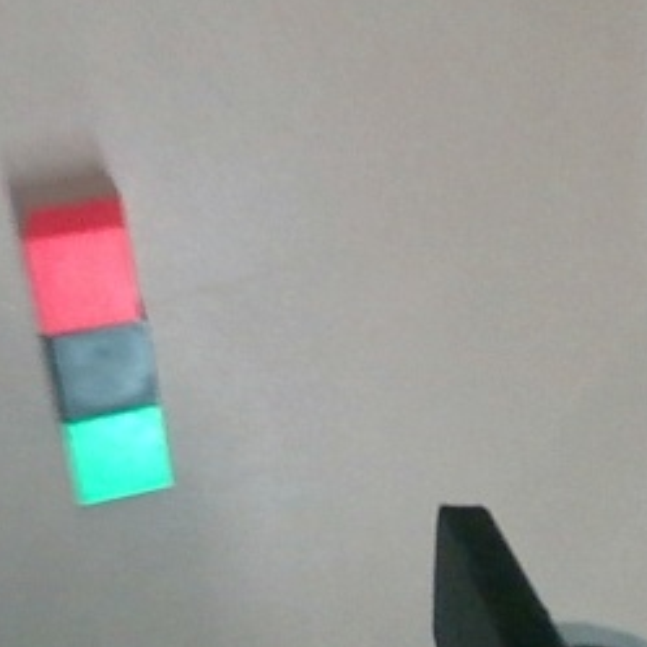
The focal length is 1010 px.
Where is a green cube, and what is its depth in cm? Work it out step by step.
Location: (120, 450)
Endpoints: (72, 465), (166, 446)
Size in pixels = sqrt((166 - 72)^2 + (465 - 446)^2) = 96 px
True size ≈ 3.8 cm
Distance from the camera = focal length * true size / size in pixels = 1010 * 3.8 / 96 = 40.0 cm
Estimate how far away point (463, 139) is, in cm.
39.5
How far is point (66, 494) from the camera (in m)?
0.41
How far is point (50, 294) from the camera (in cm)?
37.6
